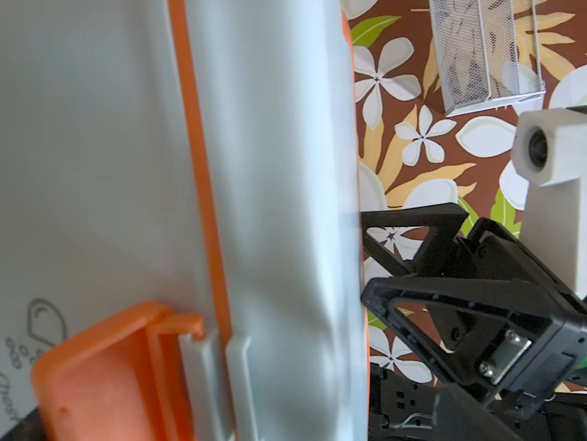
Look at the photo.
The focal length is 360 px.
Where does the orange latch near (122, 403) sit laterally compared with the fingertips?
3.2 cm left
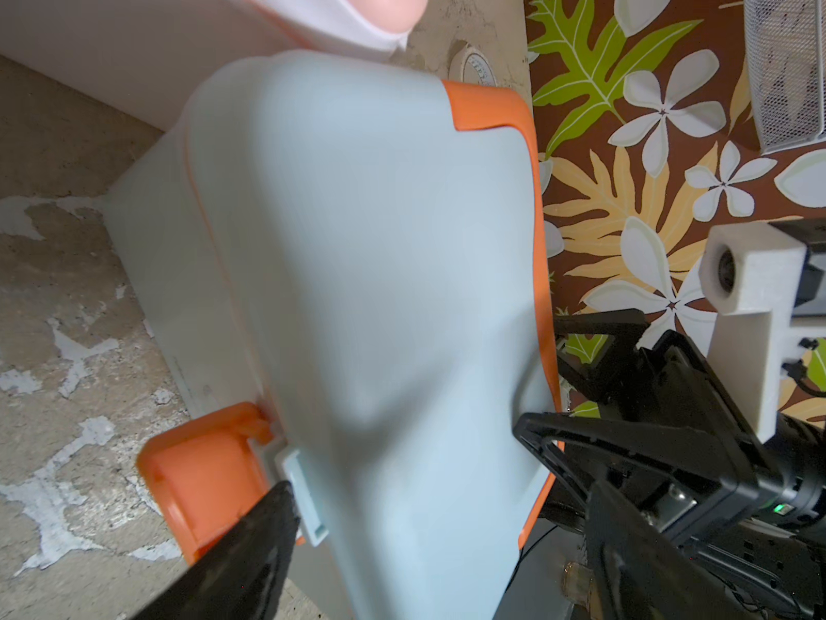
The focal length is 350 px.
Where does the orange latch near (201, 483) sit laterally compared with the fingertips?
6.9 cm left
